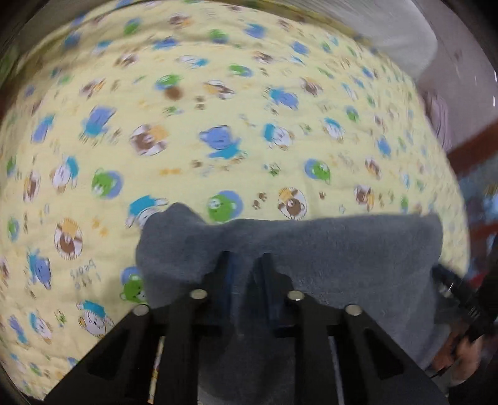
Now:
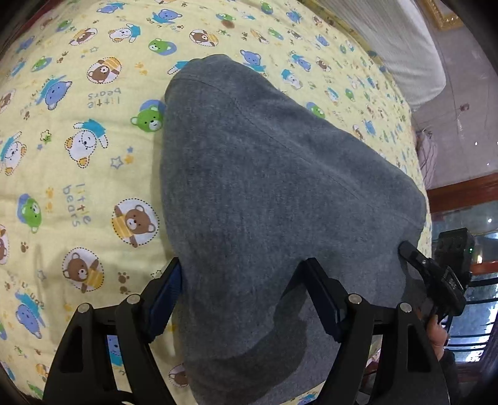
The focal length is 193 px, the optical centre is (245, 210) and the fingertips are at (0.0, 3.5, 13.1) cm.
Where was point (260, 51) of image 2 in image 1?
[227, 116]
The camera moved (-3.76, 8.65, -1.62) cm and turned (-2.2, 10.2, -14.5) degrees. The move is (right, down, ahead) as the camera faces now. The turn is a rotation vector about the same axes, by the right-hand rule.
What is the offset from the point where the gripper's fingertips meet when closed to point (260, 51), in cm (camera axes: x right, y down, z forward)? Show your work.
Match in image 1: (227, 116)
Lens distortion: too large to triangulate
Estimated depth ≈ 16.4 cm
Right of the camera ≈ 1.8 cm
Down from the camera ≈ -18.1 cm
From the fingertips = (right, down, depth) - fingertips = (1.8, -18.1, 16.4) - (0.0, 3.5, 13.1) = (1.8, -21.6, 3.3) cm
Is that point where the fingertips would close? no
